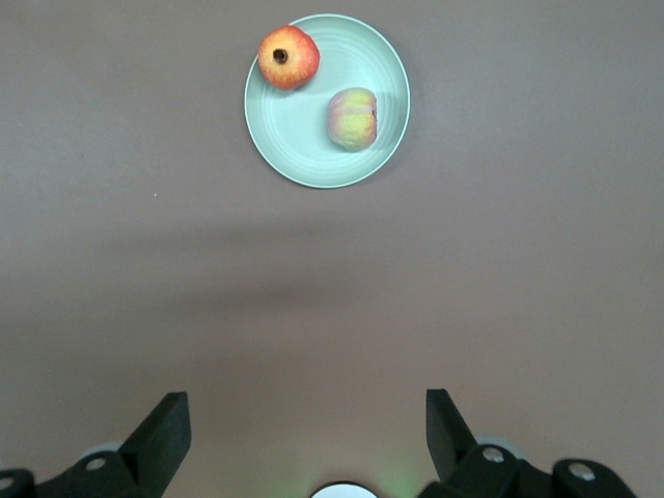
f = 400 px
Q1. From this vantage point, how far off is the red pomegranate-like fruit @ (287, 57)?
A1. 18.5 in

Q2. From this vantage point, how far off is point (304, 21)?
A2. 20.8 in

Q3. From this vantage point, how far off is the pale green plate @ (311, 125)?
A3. 22.5 in

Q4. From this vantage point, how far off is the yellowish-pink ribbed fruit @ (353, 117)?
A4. 19.7 in

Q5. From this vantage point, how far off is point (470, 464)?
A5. 4.0 in

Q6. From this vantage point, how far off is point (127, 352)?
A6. 26.0 in

